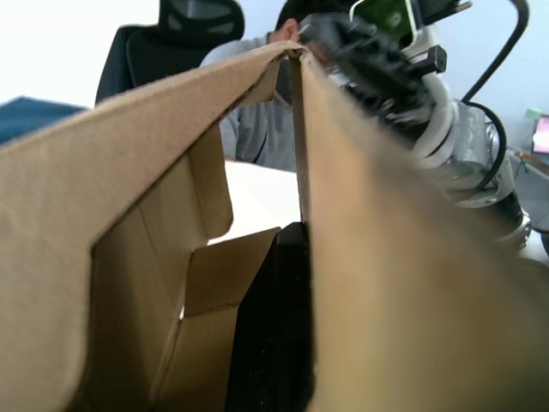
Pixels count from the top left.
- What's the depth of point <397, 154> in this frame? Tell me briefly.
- Close to 60 millimeters.
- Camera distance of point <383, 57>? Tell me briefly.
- Maybe 171 millimeters.
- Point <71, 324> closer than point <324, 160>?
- Yes
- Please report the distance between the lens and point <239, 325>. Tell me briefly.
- Looks like 71 millimeters.
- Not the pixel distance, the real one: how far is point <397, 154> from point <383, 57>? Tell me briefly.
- Estimated: 133 millimeters.
